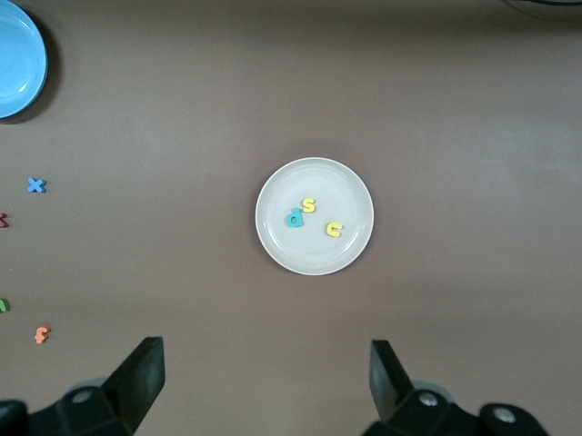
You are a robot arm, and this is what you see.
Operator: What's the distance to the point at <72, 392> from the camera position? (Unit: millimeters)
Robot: 105
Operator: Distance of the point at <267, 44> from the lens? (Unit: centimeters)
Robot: 59.3
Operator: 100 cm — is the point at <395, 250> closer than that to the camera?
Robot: Yes.
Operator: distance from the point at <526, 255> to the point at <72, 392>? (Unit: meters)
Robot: 0.700
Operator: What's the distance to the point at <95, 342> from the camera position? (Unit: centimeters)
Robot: 63.7
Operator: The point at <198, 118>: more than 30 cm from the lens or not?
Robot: Yes.
